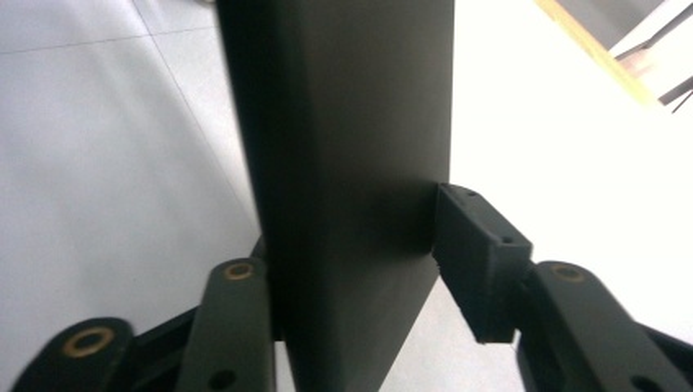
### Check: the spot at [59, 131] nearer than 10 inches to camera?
Yes.

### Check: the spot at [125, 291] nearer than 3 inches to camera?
No.

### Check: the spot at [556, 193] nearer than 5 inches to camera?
No.

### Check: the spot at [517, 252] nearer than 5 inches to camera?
Yes.

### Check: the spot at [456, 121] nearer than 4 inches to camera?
No.

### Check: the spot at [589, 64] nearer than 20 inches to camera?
Yes.

